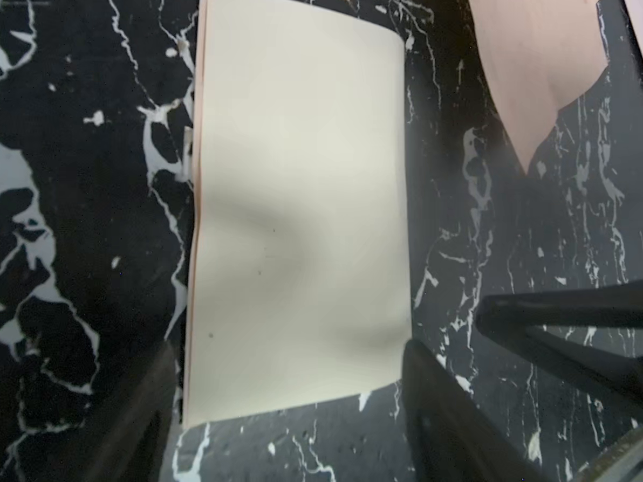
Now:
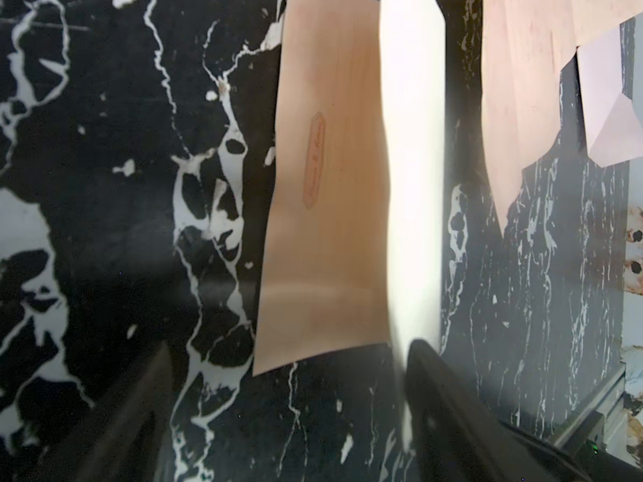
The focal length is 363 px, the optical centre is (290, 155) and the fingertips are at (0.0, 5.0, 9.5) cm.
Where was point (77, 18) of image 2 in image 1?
out of view
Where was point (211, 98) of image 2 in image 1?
[171, 55]
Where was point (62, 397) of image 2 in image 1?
[57, 316]
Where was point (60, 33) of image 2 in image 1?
[25, 9]
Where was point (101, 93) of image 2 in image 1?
[66, 55]
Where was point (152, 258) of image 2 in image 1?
[128, 197]
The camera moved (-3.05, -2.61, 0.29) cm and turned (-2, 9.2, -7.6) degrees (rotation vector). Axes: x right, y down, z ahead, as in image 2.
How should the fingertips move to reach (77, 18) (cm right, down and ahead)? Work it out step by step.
In image 1: out of view, so can't triangulate
Depth ~ 8.9 cm
Right of the camera ~ -5.2 cm
Down from the camera ~ -3.1 cm
From the fingertips = (right, down, depth) - fingertips = (-5.2, -3.1, 8.9) - (0.0, 5.0, 9.5) = (-5.2, -8.1, -0.6) cm
If I closed now, would that point be between the fingertips? no
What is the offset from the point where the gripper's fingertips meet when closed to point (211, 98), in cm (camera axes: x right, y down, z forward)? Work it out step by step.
In image 1: (171, 55)
Lens distortion: small
Without the rotation = (171, 55) rotated by (2, -9.2, 7.6) degrees = (117, 14)
Shift in x = 117 - 211 = -94 px
Pixels from centre = 117 - 290 = -173 px
Depth = (focal length * move right - pixels from centre * move ahead) / shift = (363 * (-3.05) - (-173) * 0.29) / (-94) = (-1107.15 - (-50.17)) / (-94) = -1056.98 / (-94) = 11.2 cm
Right of the camera ~ -2.4 cm
Down from the camera ~ -1.6 cm
From the fingertips = (right, down, depth) - fingertips = (-2.4, -1.6, 11.2) - (0.0, 5.0, 9.5) = (-2.4, -6.6, 1.7) cm
If I closed now, would that point be between the fingertips? no
